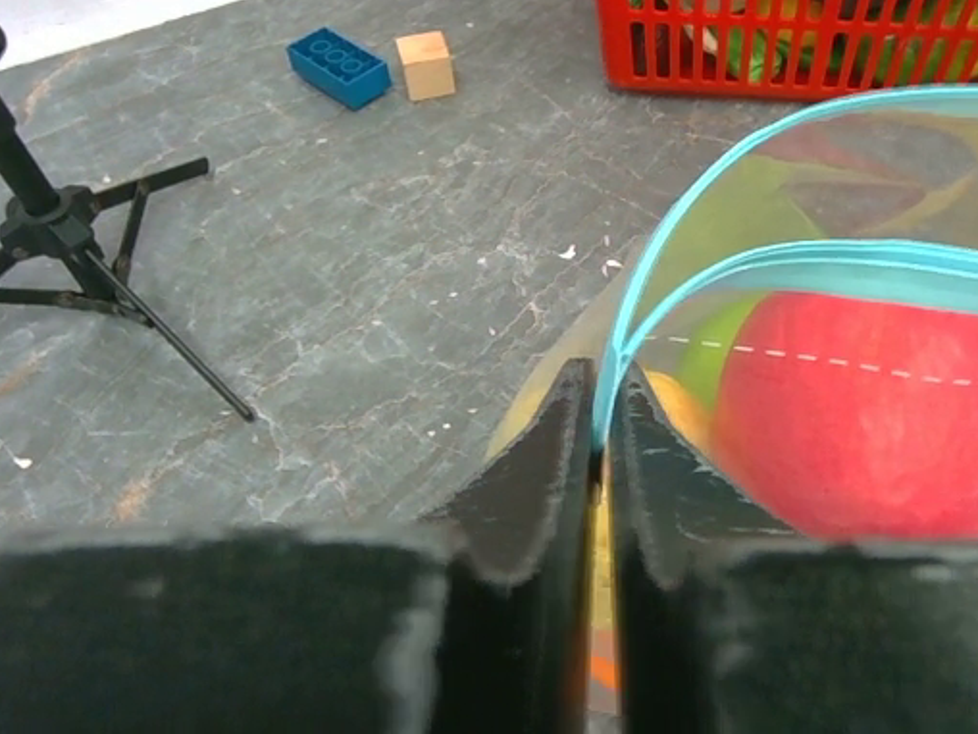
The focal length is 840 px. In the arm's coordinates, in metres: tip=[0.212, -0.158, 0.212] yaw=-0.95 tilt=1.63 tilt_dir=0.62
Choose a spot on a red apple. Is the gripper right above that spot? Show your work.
Red apple: at (873, 411)
Where the gripper would land: (601, 709)
Gap right in the picture ≈ 0.062 m
Gap up in the picture ≈ 0.016 m
Picture right, in the arm's axes = (cos(yaw), sin(yaw)) = (cos(-0.95), sin(-0.95)) = (0.582, -0.813)
Picture up, in the arm's axes = (-sin(yaw), cos(yaw)) = (0.813, 0.582)
Move = gap right × picture right + gap up × picture up = 0.062 × (0.582, -0.813) + 0.016 × (0.813, 0.582) = (0.049, -0.041) m
Target = tip + move = (0.212, -0.158) + (0.049, -0.041) = (0.261, -0.199) m
Distance to move = √(0.049² + (-0.041)²) = 0.064 m
Lined up (within 0.02 m)? 0.064 ≥ 0.02, so no
